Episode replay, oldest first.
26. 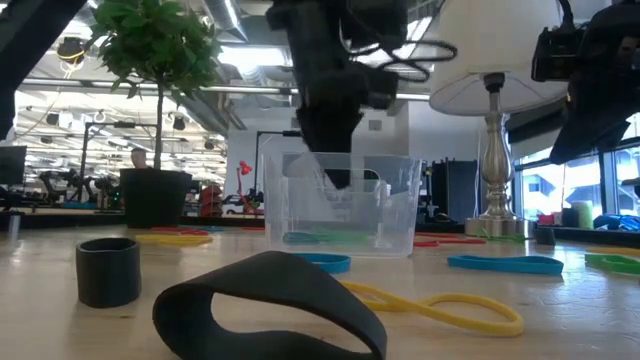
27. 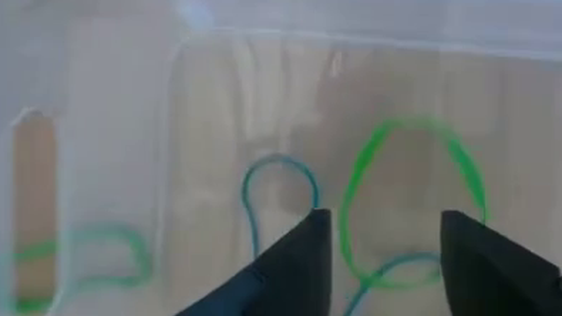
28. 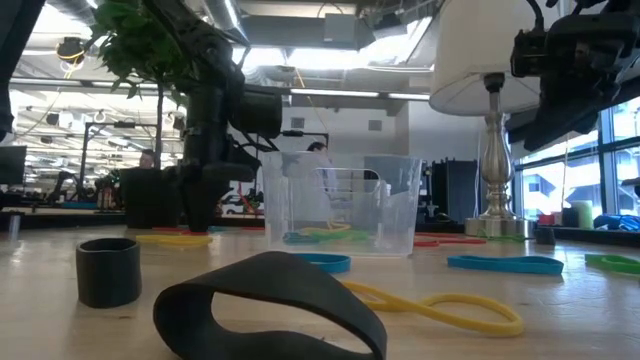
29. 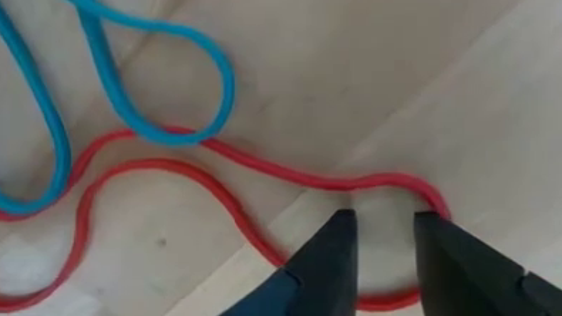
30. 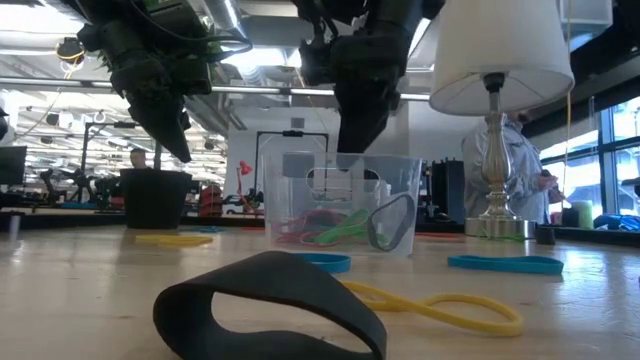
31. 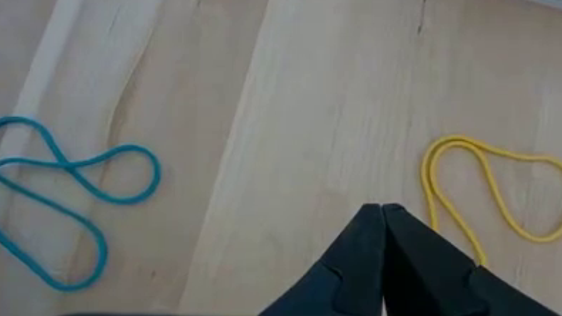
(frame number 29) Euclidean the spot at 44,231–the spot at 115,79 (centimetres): 4
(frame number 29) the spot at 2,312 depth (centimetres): 12
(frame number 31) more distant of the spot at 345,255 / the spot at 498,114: spot at 498,114
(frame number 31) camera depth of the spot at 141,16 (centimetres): 22
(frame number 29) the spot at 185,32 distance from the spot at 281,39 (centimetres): 2
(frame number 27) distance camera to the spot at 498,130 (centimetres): 16
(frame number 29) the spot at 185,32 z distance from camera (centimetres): 9
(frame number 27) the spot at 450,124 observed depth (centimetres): 16
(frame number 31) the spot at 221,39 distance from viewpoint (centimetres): 22
